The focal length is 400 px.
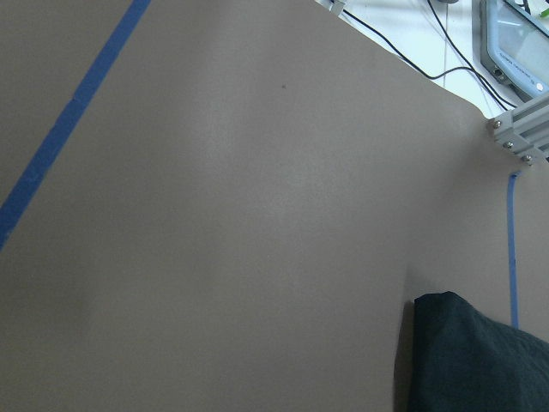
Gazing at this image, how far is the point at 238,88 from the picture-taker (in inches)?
11.85

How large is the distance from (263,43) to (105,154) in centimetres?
16.5

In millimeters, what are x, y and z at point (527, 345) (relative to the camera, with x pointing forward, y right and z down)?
(330, 210, 114)

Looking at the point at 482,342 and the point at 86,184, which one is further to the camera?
the point at 482,342

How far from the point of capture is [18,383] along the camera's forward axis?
185 millimetres

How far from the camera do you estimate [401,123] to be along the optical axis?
0.379 m

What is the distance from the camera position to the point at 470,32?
2.397 feet

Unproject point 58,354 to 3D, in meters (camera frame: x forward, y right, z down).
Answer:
(0.196, -0.106, 0.072)

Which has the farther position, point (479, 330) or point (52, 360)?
point (479, 330)

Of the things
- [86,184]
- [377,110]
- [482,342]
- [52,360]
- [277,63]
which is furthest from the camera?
[377,110]

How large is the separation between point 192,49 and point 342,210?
0.165m

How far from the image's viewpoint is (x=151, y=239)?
23.5 centimetres

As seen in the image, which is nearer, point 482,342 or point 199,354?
point 199,354

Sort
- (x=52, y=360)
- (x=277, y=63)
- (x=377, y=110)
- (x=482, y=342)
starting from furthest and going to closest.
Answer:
(x=377, y=110)
(x=277, y=63)
(x=482, y=342)
(x=52, y=360)

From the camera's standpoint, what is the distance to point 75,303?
0.206 meters

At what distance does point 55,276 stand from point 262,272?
120 millimetres

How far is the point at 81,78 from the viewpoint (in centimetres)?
24.5

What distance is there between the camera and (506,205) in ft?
1.371

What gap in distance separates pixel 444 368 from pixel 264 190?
0.179 metres

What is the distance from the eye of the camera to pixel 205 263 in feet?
0.806

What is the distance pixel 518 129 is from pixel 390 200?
192 millimetres

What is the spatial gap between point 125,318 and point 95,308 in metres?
0.016

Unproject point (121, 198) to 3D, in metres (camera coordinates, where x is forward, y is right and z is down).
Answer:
(0.234, -0.090, -0.006)
